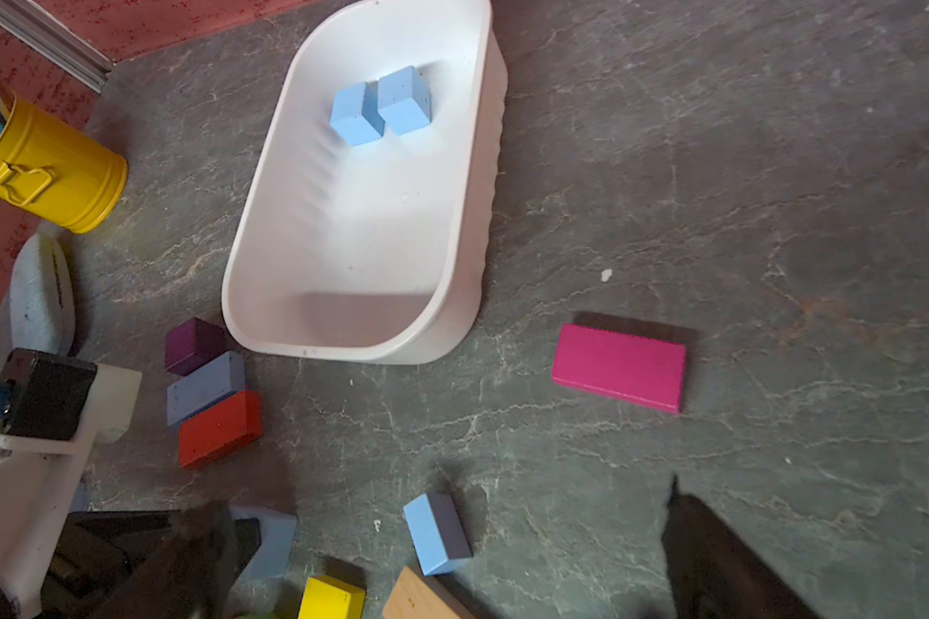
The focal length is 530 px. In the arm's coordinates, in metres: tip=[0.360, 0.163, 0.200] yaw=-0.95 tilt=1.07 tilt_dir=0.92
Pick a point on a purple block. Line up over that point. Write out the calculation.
Purple block: at (196, 342)
Spot straight below the gripper: (639, 554)
Error right in the image: about -0.279 m
Error up in the image: about 0.123 m
Image right, in the arm's axes = (cos(yaw), sin(yaw)) = (cos(-0.95), sin(-0.95)) = (0.582, -0.813)
Image up, in the arm's axes = (-sin(yaw), cos(yaw)) = (0.813, 0.582)
Move = error right * image right + error up * image up = -0.279 * (0.582, -0.813) + 0.123 * (0.813, 0.582) = (-0.062, 0.298) m
New position = tip + move = (0.360, 0.163) + (-0.062, 0.298) = (0.298, 0.461) m
Length of the move = sqrt((-0.062)^2 + 0.298^2) = 0.304 m
Lined up already (within 0.02 m)? 0.304 >= 0.02, so no
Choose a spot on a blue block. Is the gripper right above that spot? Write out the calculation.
Blue block: at (444, 552)
Spot straight below the gripper: (639, 554)
Error right in the image: about -0.082 m
Error up in the image: about 0.000 m
Image right, in the arm's axes = (cos(yaw), sin(yaw)) = (cos(-0.95), sin(-0.95)) = (0.582, -0.813)
Image up, in the arm's axes = (-sin(yaw), cos(yaw)) = (0.813, 0.582)
Move = error right * image right + error up * image up = -0.082 * (0.582, -0.813) + 0.000 * (0.813, 0.582) = (-0.048, 0.067) m
New position = tip + move = (0.360, 0.163) + (-0.048, 0.067) = (0.312, 0.230) m
Length of the move = sqrt((-0.048)^2 + 0.067^2) = 0.082 m
Lined up (within 0.02 m)? 0.082 >= 0.02, so no
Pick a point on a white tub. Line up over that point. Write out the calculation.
White tub: at (354, 270)
Spot straight below the gripper: (639, 554)
Error right in the image: about -0.163 m
Error up in the image: about 0.162 m
Image right, in the arm's axes = (cos(yaw), sin(yaw)) = (cos(-0.95), sin(-0.95)) = (0.582, -0.813)
Image up, in the arm's axes = (-sin(yaw), cos(yaw)) = (0.813, 0.582)
Move = error right * image right + error up * image up = -0.163 * (0.582, -0.813) + 0.162 * (0.813, 0.582) = (0.037, 0.227) m
New position = tip + move = (0.360, 0.163) + (0.037, 0.227) = (0.397, 0.390) m
Length of the move = sqrt(0.037^2 + 0.227^2) = 0.230 m
Lined up already (within 0.02 m)? 0.230 >= 0.02, so no
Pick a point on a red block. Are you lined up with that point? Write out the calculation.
Red block: at (223, 427)
Spot straight below the gripper: (639, 554)
Error right in the image: about -0.253 m
Error up in the image: about 0.069 m
Image right, in the arm's axes = (cos(yaw), sin(yaw)) = (cos(-0.95), sin(-0.95)) = (0.582, -0.813)
Image up, in the arm's axes = (-sin(yaw), cos(yaw)) = (0.813, 0.582)
Move = error right * image right + error up * image up = -0.253 * (0.582, -0.813) + 0.069 * (0.813, 0.582) = (-0.091, 0.246) m
New position = tip + move = (0.360, 0.163) + (-0.091, 0.246) = (0.269, 0.409) m
Length of the move = sqrt((-0.091)^2 + 0.246^2) = 0.262 m
Lined up (within 0.02 m)? 0.262 >= 0.02, so no
